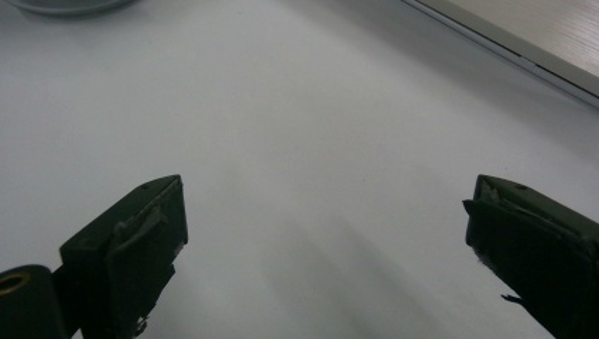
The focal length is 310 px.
Operator: Give the depth of the spot at (561,321) relative to the camera.
Robot: Roughly 6.3 cm
Operator: what is distance of the spot at (454,75) to the camera
Robot: Roughly 19.7 cm
Operator: Which one is closer up, the spot at (329,236) or the spot at (178,125)?
Robot: The spot at (329,236)
Operator: Length of the straight line joining the spot at (399,175) and the spot at (454,75)?
Robot: Roughly 8.8 cm
